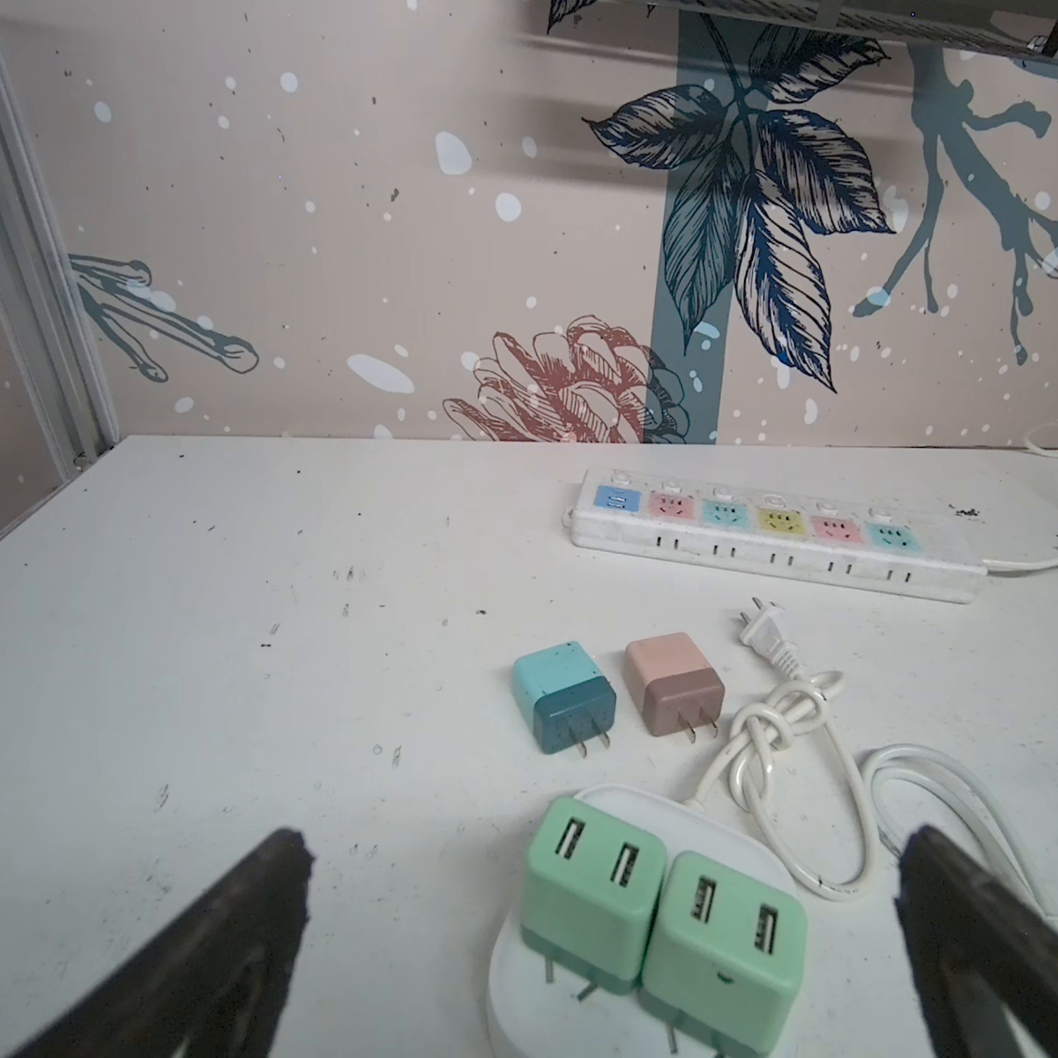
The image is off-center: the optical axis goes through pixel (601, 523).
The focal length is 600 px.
Report x, y, z in millimeters for the long power strip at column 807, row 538, relative to the camera, with axes x right, y up, z backward. -> [152, -15, -438]
Can you work out the 3D position of the teal cube plug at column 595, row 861 relative to the camera? Please use x right, y up, z backward and give the numbers in millimeters. -> [-1, -97, -178]
